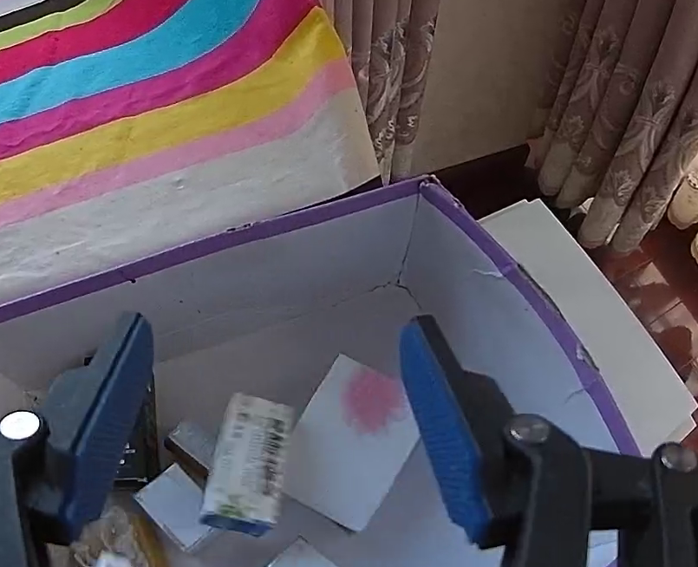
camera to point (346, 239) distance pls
about 32 centimeters

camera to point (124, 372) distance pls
about 10 centimeters

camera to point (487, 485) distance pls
about 8 centimeters

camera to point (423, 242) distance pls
about 34 centimeters

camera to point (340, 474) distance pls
about 29 centimeters

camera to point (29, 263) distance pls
about 26 centimeters

